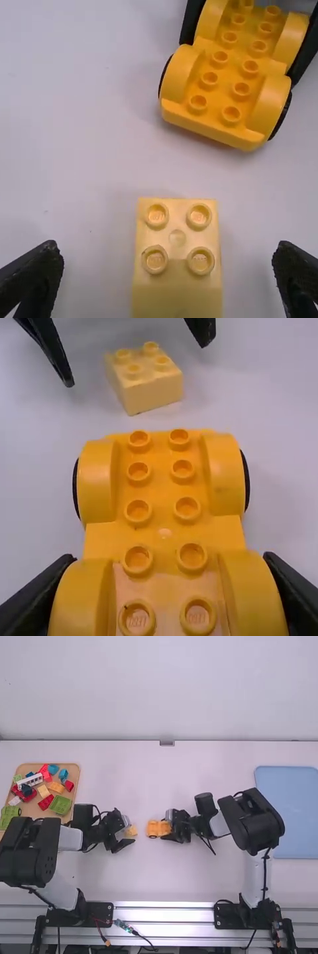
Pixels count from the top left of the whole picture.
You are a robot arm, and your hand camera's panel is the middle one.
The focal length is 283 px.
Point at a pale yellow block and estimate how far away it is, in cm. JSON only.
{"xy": [146, 385], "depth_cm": 14.4}
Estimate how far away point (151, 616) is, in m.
0.075
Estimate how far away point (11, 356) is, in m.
0.198
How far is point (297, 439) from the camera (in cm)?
14.2
